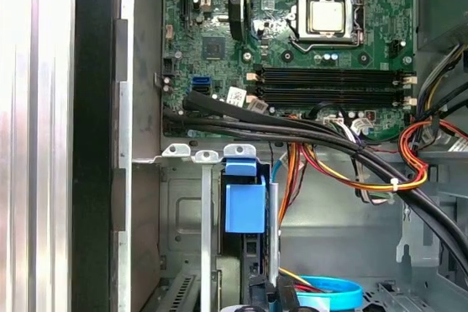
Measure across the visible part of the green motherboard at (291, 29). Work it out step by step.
Physical size ≈ 24.6 cm
Opposite edges: (163, 29), (413, 29)
Apparent size = 413 − 163 = 250 px
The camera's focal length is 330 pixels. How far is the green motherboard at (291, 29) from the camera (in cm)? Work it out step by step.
Distance from the camera = focal length × physical size / apparent size = 330 × 24.6 / 250 = 32.5 cm
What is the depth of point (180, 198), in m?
0.331
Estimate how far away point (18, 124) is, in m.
0.332
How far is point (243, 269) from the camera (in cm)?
18.4
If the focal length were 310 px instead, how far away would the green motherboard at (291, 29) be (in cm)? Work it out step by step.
Distance from the camera = focal length × physical size / apparent size = 310 × 24.6 / 250 = 30.5 cm
